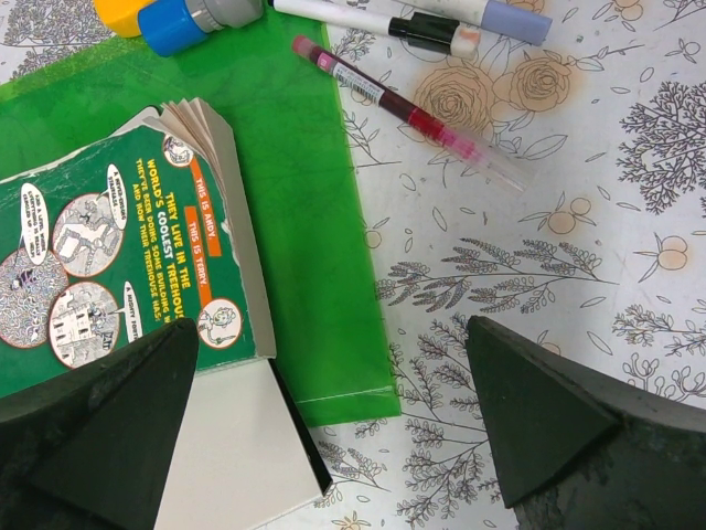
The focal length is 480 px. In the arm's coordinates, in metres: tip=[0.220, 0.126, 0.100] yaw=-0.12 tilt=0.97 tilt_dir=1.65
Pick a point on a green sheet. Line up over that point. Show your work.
Green sheet: at (44, 115)
Going straight down, the gripper lands at: (388, 318)
Error right in the image ~ -0.223 m
Error up in the image ~ 0.132 m
Image right, in the arm's axes = (cos(yaw), sin(yaw)) = (cos(-0.12), sin(-0.12)) = (0.993, -0.120)
Image up, in the arm's axes = (-sin(yaw), cos(yaw)) = (0.120, 0.993)
Move = error right * image right + error up * image up = -0.223 * (0.993, -0.120) + 0.132 * (0.120, 0.993) = (-0.206, 0.158) m
Goal = tip + move = (0.220, 0.126) + (-0.206, 0.158) = (0.014, 0.284) m
Distance to move = sqrt((-0.206)**2 + 0.158**2) = 0.260 m
Lined up to begin with (within 0.02 m)? 0.260 >= 0.02, so no
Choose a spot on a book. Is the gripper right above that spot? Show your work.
Book: at (96, 248)
Going straight down, the gripper lands at: (388, 318)
Error right in the image ~ -0.144 m
Error up in the image ~ 0.037 m
Image right, in the arm's axes = (cos(yaw), sin(yaw)) = (cos(-0.12), sin(-0.12)) = (0.993, -0.120)
Image up, in the arm's axes = (-sin(yaw), cos(yaw)) = (0.120, 0.993)
Move = error right * image right + error up * image up = -0.144 * (0.993, -0.120) + 0.037 * (0.120, 0.993) = (-0.139, 0.054) m
Goal = tip + move = (0.220, 0.126) + (-0.139, 0.054) = (0.081, 0.180) m
Distance to move = sqrt((-0.139)**2 + 0.054**2) = 0.149 m
Lined up (within 0.02 m)? 0.149 >= 0.02, so no
